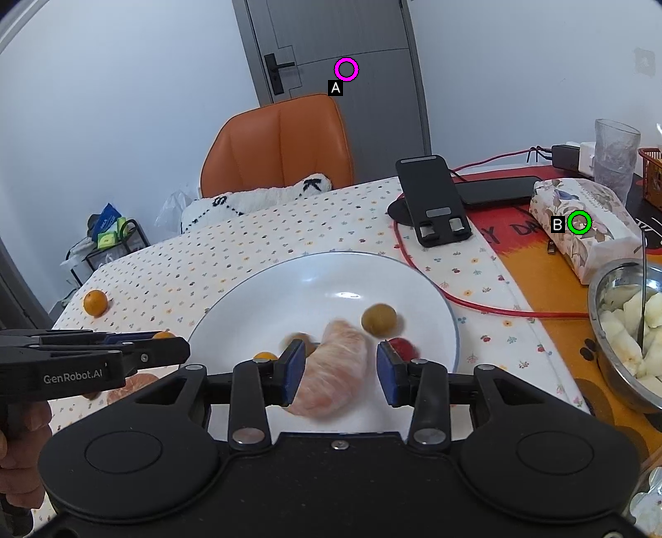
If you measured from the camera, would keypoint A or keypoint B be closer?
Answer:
Keypoint B.
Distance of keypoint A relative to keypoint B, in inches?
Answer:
60.7in.
